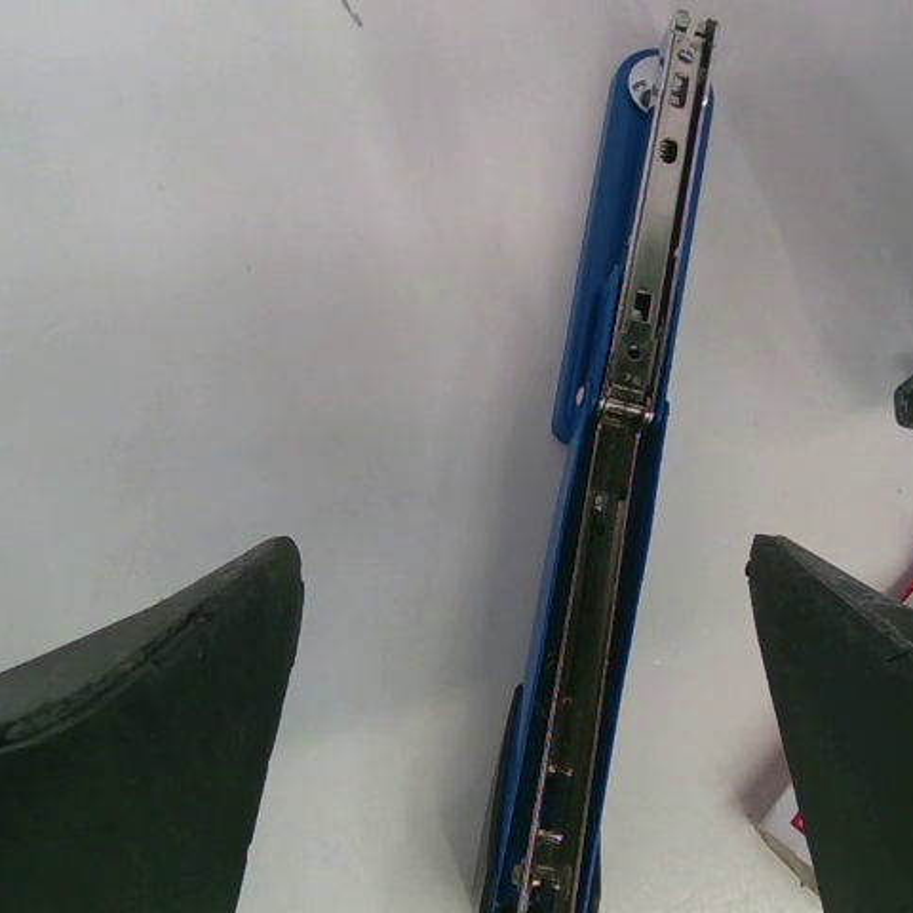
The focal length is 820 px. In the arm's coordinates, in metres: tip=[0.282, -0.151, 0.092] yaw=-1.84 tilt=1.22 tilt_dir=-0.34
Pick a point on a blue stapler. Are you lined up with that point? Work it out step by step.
Blue stapler: pixel (611, 407)
Going straight down, the gripper lands at: (473, 622)
Gap right in the picture ≈ 0.033 m
Gap up in the picture ≈ 0.056 m
Picture right, in the arm's axes = (cos(yaw), sin(yaw)) = (cos(-1.84), sin(-1.84)) = (-0.266, -0.964)
Picture up, in the arm's axes = (-sin(yaw), cos(yaw)) = (0.964, -0.266)
Move = gap right · picture right + gap up · picture up = 0.033 · (-0.266, -0.964) + 0.056 · (0.964, -0.266) = (0.045, -0.047) m
New position = tip + move = (0.282, -0.151) + (0.045, -0.047) = (0.327, -0.198) m
Length of the move = √(0.045² + (-0.047)²) = 0.065 m
Lined up (within 0.02 m)? 0.065 ≥ 0.02, so no
